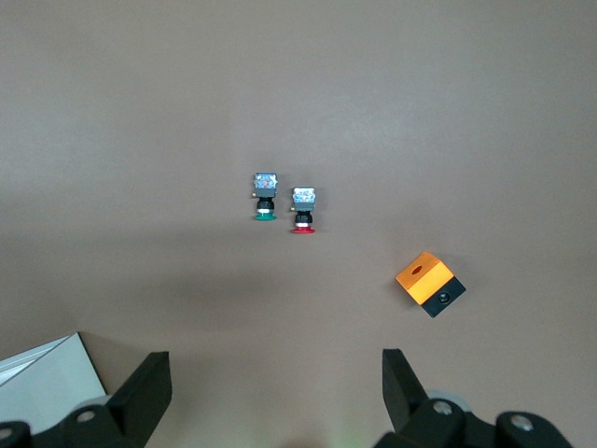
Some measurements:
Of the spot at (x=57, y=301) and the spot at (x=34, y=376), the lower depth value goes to the spot at (x=34, y=376).
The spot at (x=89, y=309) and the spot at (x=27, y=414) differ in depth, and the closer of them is the spot at (x=27, y=414).
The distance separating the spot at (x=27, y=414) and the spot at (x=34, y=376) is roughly 5.3 cm.
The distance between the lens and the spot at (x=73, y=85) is 59.4 cm.
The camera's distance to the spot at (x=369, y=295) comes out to 64.7 cm.
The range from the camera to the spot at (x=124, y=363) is 66.9 cm.
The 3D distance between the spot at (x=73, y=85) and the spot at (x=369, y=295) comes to 61.9 cm.
